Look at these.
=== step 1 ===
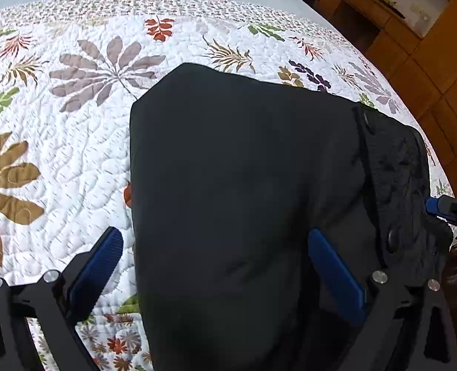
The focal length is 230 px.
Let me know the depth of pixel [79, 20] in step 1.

0.269 m

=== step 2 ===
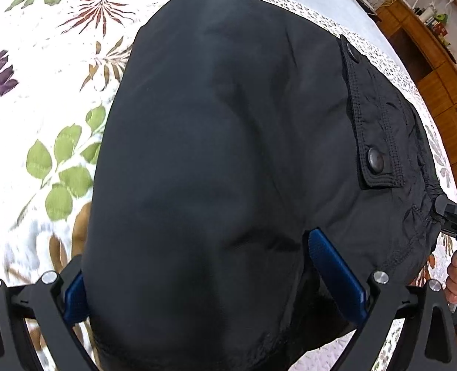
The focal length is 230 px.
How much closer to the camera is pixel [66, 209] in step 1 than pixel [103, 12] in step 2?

0.045 m

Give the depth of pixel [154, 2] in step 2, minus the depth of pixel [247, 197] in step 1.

0.082 m

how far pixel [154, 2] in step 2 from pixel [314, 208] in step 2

0.322 m

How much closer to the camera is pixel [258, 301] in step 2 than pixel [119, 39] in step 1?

0.182 m

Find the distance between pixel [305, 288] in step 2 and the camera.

0.106 m

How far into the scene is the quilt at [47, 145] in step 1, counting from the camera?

0.157 m

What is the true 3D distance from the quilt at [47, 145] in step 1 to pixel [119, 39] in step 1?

0.224 m

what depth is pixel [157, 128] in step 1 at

0.157 m

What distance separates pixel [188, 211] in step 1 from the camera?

0.139 m

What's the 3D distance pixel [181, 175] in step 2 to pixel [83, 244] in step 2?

0.091 m

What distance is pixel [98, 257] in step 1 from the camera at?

0.084 m

